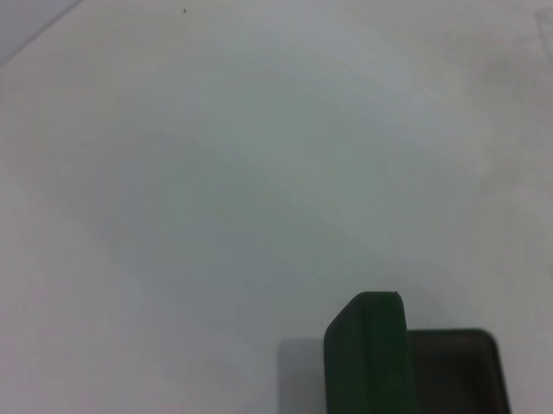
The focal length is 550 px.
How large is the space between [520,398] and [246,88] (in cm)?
24.2

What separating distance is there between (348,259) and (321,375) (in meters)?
0.07

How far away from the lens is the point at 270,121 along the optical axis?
14.03 inches

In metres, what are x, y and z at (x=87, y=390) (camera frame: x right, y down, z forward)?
(-0.095, 0.093, 0.279)

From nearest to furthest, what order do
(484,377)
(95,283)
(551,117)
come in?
1. (484,377)
2. (95,283)
3. (551,117)

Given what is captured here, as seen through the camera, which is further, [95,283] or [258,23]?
[258,23]

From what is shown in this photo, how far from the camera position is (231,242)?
1.037ft

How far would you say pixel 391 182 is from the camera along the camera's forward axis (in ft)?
1.09

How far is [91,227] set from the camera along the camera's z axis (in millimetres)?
324

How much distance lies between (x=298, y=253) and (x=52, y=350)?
141 mm

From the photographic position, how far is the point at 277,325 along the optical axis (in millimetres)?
292

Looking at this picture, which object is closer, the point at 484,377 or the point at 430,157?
the point at 484,377

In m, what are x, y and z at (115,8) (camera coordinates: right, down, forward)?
(-0.119, -0.147, 0.410)

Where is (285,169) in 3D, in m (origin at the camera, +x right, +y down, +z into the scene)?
(0.006, -0.023, 0.339)

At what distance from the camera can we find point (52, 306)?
0.30m

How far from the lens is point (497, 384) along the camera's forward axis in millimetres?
265

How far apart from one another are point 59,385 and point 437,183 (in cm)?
23.6

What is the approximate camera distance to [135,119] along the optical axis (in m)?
0.36

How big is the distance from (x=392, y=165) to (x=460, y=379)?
0.13m

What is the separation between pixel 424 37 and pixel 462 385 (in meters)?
0.23

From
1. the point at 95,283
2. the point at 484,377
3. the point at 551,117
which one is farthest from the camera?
the point at 551,117

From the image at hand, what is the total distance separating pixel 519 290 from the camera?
0.30 m
